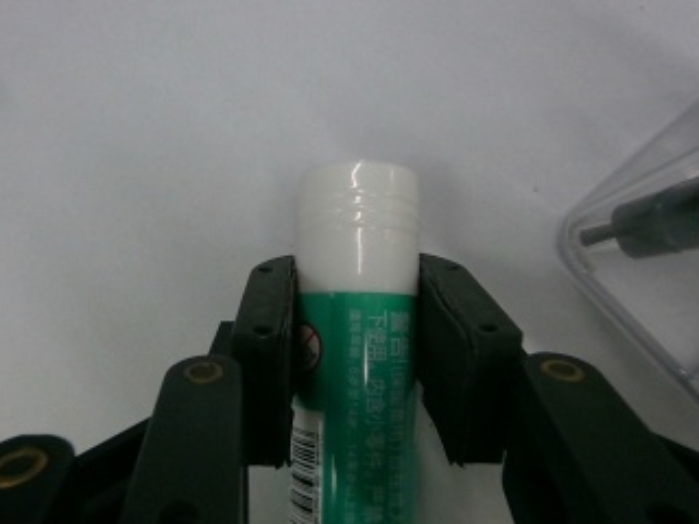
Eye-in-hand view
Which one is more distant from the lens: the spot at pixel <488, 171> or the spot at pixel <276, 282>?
The spot at pixel <488, 171>
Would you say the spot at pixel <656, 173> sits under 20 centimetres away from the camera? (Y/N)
Y
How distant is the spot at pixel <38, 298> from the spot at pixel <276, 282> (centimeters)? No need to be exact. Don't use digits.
Seven centimetres
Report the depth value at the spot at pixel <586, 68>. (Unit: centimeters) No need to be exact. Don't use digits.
Twelve centimetres
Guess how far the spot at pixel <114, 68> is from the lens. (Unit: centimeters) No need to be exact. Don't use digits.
Twelve centimetres
